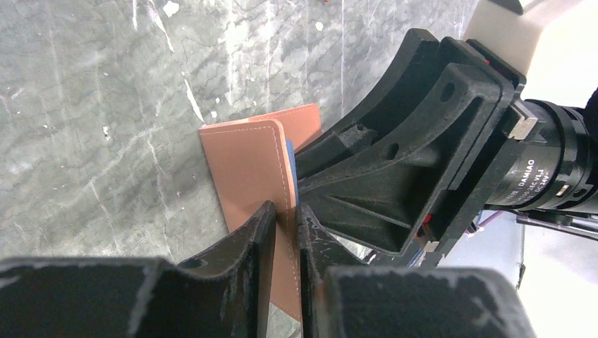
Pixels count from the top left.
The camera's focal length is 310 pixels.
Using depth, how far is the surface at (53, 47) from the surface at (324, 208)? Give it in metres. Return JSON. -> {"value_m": 0.147}
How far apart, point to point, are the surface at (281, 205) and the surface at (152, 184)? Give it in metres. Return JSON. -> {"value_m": 0.077}
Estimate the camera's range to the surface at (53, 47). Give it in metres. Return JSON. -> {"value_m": 0.133}
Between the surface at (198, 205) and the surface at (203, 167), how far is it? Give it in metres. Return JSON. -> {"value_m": 0.024}
